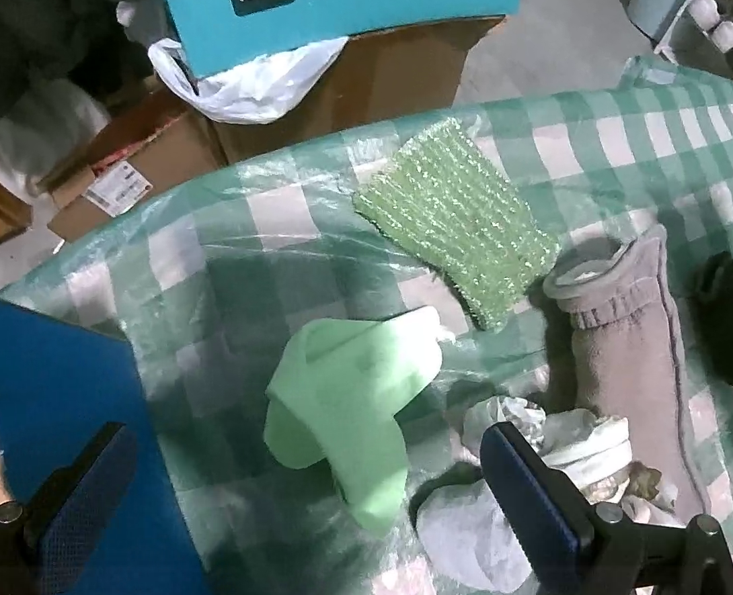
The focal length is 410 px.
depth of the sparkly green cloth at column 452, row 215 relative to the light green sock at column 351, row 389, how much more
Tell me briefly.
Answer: Roughly 52 millimetres farther from the camera.
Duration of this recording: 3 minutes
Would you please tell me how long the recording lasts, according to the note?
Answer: The recording lasts 3 minutes.
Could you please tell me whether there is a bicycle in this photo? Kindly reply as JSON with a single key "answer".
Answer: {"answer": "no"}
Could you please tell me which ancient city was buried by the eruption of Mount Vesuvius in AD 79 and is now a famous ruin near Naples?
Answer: The city was Pompeii.
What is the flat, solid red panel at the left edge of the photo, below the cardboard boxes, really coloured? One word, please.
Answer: Blue
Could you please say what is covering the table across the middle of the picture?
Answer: A checked plastic tablecloth
